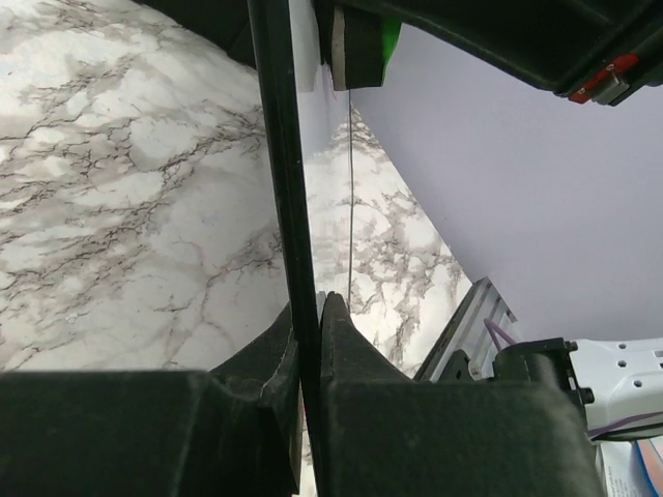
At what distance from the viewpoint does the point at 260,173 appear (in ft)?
1.410

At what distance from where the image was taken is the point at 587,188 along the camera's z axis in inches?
22.55

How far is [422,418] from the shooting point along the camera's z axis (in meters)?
0.033

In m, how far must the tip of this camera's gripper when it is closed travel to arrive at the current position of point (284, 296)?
0.230

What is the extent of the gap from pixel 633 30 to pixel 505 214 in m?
0.562

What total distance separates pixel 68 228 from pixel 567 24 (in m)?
0.294

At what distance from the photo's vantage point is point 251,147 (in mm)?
439

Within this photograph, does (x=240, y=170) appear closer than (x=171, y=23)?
Yes

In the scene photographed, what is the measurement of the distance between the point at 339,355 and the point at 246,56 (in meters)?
0.494

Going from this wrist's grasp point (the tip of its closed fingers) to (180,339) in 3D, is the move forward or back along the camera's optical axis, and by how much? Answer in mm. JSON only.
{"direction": "forward", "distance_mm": 139}

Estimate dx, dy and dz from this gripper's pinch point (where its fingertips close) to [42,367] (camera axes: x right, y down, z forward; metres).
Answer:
(-0.158, 0.045, 0.077)

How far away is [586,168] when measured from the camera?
1.855ft

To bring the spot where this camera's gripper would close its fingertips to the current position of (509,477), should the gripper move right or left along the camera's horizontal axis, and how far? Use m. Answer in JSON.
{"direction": "right", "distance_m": 0.019}

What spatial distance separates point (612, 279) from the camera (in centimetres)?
59.5

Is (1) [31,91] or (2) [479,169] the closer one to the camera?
(1) [31,91]

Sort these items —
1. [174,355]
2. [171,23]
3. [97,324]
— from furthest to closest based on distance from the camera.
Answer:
[171,23] → [174,355] → [97,324]

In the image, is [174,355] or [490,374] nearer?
[174,355]

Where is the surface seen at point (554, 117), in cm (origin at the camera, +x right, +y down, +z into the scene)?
(31.1, -19.2, 56.6)

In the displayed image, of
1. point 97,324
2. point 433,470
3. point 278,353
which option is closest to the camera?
point 433,470

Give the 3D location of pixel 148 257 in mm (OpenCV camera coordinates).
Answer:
(-138, 3, 300)

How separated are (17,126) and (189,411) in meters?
0.333

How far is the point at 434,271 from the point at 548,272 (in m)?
0.198

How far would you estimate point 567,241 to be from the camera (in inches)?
24.06

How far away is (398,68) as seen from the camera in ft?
2.132

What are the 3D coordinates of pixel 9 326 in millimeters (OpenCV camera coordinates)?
(-181, 41, 224)

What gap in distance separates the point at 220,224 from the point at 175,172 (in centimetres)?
5.9

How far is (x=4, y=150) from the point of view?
264 mm
